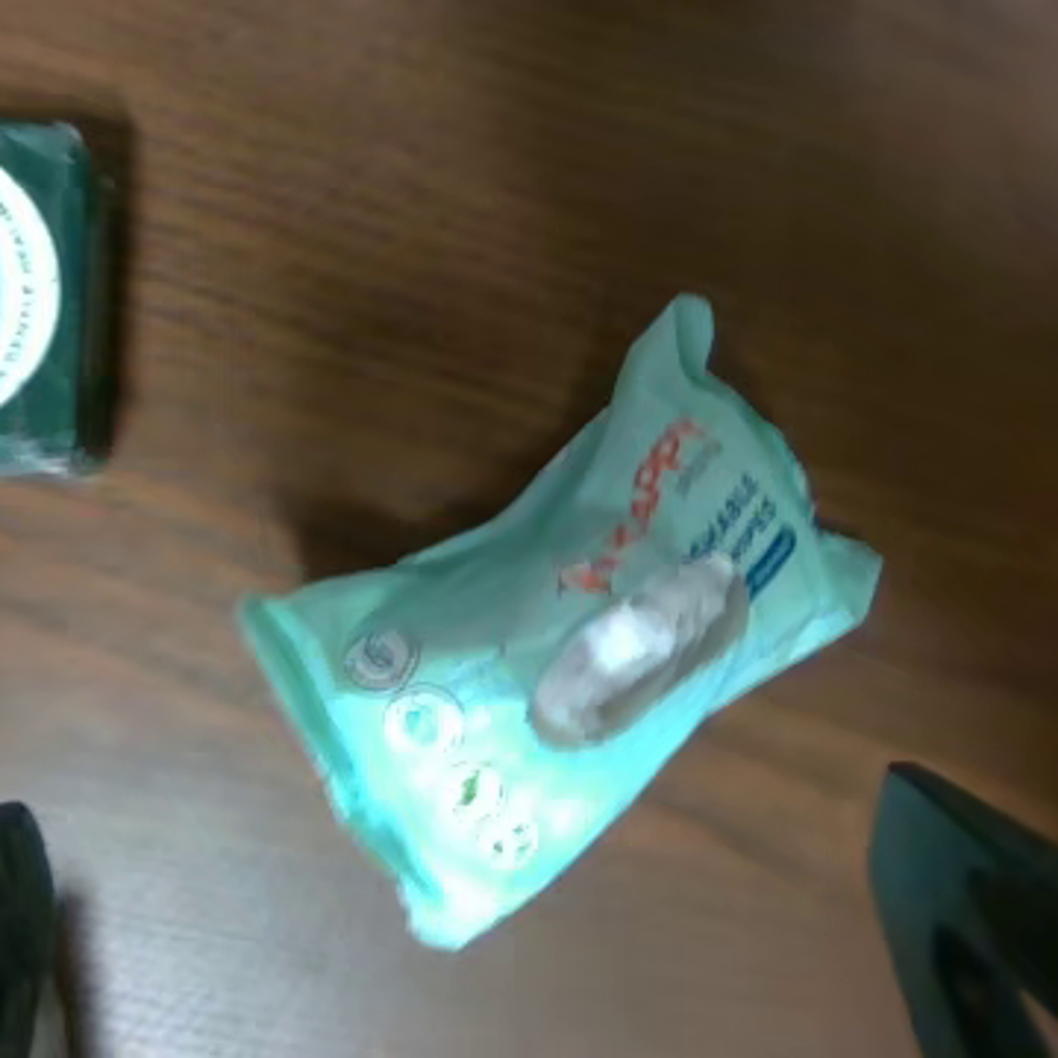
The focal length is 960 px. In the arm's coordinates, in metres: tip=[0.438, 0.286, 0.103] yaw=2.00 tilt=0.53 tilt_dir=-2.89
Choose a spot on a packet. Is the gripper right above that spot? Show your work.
Packet: pixel (498, 674)
Where the gripper would land: (395, 762)
Gap right in the picture: about 0.018 m
Gap up in the picture: about 0.016 m
Picture right, in the arm's axes = (cos(yaw), sin(yaw)) = (cos(2.00), sin(2.00)) = (-0.416, 0.909)
Picture up, in the arm's axes = (-sin(yaw), cos(yaw)) = (-0.909, -0.416)
Move = gap right * picture right + gap up * picture up = 0.018 * (-0.416, 0.909) + 0.016 * (-0.909, -0.416) = (-0.022, 0.010) m
Target = tip + move = (0.438, 0.286) + (-0.022, 0.010) = (0.416, 0.296) m
Length of the move = sqrt((-0.022)^2 + 0.010^2) = 0.024 m
Lined up (within 0.02 m)? 0.024 >= 0.02, so no
